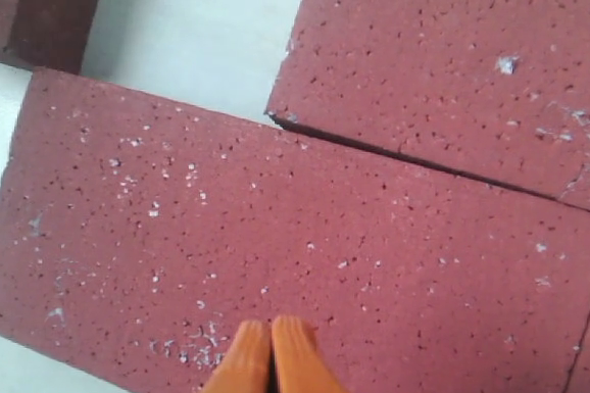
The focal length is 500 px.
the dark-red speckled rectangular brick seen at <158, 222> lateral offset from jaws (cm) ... left by 4.6
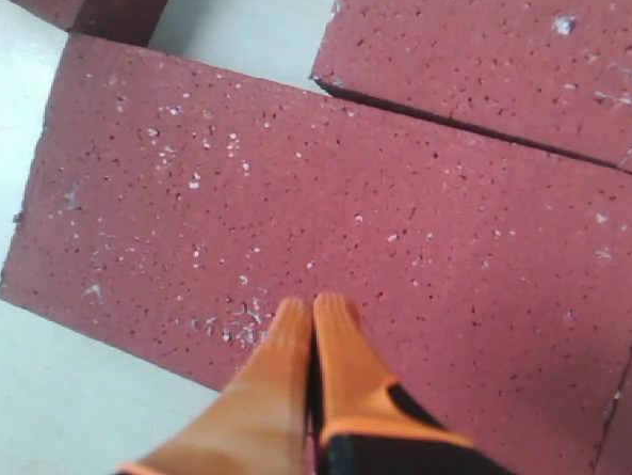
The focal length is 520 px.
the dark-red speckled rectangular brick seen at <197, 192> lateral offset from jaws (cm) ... left by 4.5
